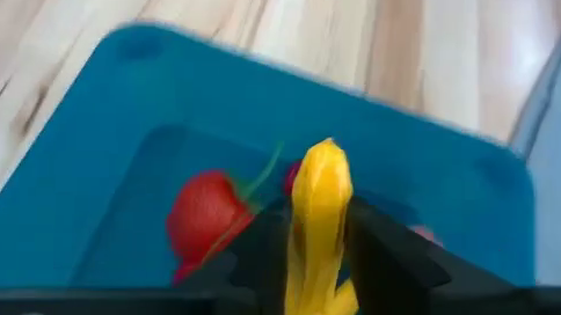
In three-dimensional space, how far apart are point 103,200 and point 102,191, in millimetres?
6 mm
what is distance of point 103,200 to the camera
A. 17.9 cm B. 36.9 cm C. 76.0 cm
A
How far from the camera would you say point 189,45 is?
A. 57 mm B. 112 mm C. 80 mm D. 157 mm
D
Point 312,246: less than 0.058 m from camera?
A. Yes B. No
B
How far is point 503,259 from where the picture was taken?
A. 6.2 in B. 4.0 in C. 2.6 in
A
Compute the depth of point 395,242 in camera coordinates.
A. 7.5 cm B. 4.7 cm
A
